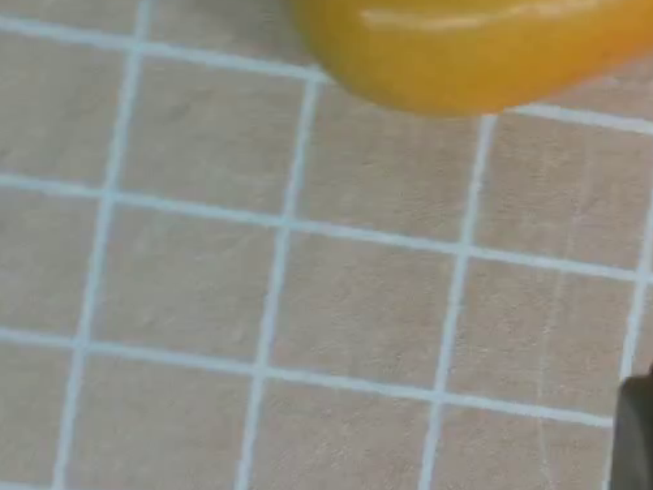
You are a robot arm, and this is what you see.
The range from the camera to the surface at <467, 275> is 316 mm.
Measured from the camera, the surface at <631, 313> is 317 mm away.
The surface at <25, 125> is at a depth of 314 mm.
The surface at <260, 250> has a depth from the camera of 316 mm.
